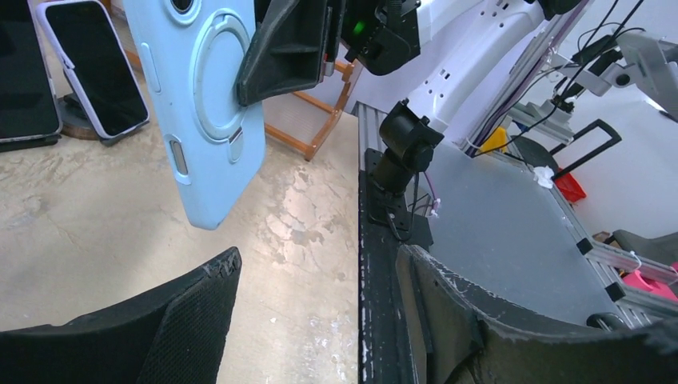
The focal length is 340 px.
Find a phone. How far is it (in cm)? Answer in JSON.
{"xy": [73, 20], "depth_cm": 37.3}
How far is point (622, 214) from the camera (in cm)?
233.7
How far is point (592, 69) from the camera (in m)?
0.765
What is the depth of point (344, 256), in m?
0.461
